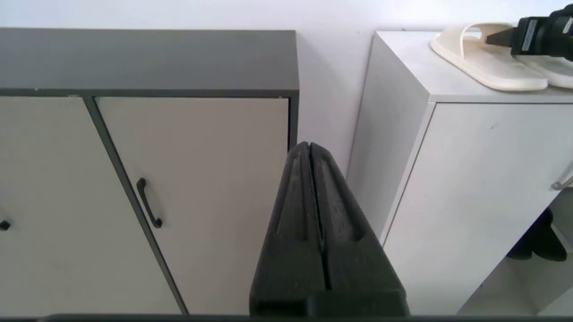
How far is pixel (70, 243) from me, looking through this camera? -> roughly 0.618 m
In this picture, how far from the camera is pixel (367, 170)? -> roughly 0.688 m
Estimate the distance between the camera and pixel (551, 281). -> roughly 0.820 m
Pixel (367, 170) is how far from pixel (70, 243)? -> roughly 0.664 m
Depth estimate for pixel (474, 139), please. -> roughly 0.437 m
Next: pixel (107, 176) or pixel (520, 73), which is closer to the camera? -> pixel (520, 73)
Guess how far pixel (161, 92) is from the lens. -> roughly 0.399 m
Taking depth into account, what's the distance between pixel (474, 139) and pixel (520, 73)? -> roughly 0.111 m
